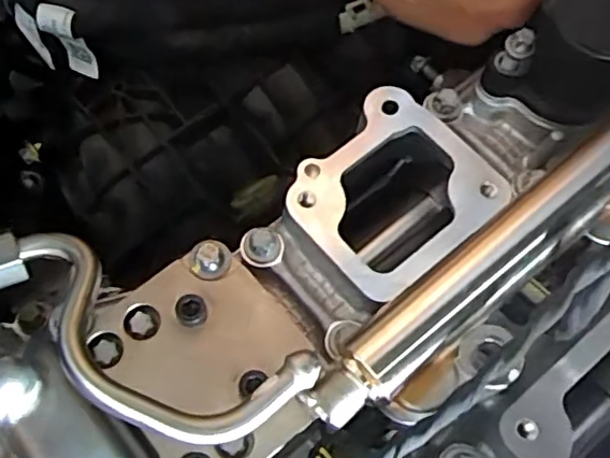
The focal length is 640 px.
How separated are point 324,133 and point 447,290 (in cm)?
18.1

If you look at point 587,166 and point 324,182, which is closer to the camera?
point 587,166

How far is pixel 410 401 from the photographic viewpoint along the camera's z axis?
17.4 cm

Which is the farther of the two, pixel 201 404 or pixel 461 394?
pixel 201 404

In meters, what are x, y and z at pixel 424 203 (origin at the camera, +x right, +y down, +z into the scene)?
(0.048, -0.010, 0.262)

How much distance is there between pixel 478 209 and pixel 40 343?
15.3 centimetres

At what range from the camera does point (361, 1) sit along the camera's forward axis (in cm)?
32.2

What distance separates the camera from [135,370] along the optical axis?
0.634 feet

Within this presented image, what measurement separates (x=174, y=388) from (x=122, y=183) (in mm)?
151

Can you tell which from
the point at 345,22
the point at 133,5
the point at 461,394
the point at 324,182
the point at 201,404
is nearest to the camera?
the point at 461,394

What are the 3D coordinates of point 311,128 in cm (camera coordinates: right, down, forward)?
(0.3, -5.3, 34.7)

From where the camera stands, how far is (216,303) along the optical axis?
20.4 centimetres

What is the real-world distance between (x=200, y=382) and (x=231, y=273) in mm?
38

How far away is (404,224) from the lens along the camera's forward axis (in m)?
0.26

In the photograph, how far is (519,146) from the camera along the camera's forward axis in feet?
0.83

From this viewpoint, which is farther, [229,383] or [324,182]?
[324,182]

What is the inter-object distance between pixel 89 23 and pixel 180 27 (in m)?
0.04

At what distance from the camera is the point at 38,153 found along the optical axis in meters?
0.35

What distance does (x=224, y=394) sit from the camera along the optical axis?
192mm

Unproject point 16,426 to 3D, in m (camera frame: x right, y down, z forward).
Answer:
(-0.080, 0.055, 0.169)

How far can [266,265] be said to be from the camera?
221 millimetres

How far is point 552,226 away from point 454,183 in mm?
44

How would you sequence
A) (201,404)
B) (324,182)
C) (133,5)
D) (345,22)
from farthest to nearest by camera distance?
(345,22)
(133,5)
(324,182)
(201,404)
